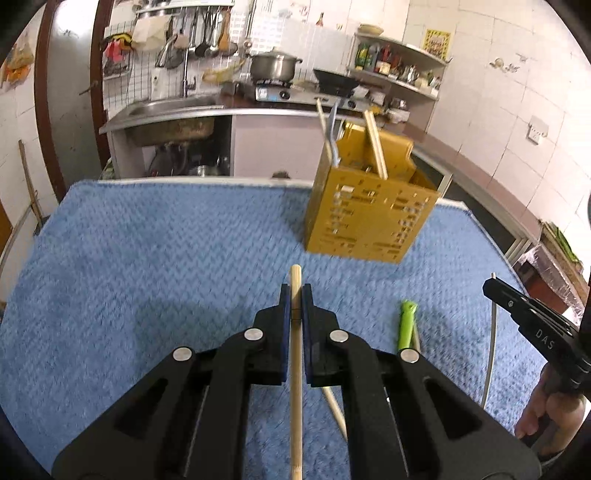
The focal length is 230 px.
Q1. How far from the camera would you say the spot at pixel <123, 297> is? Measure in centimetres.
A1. about 20.2 cm

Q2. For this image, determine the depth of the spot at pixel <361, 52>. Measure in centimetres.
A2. about 129.4 cm

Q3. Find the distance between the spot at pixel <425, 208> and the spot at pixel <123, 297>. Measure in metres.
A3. about 0.388 m

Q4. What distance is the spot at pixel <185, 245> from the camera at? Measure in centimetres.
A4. about 27.9 cm

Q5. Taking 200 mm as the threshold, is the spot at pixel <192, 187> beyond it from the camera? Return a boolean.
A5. true

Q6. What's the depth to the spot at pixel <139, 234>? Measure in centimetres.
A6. about 27.6 cm

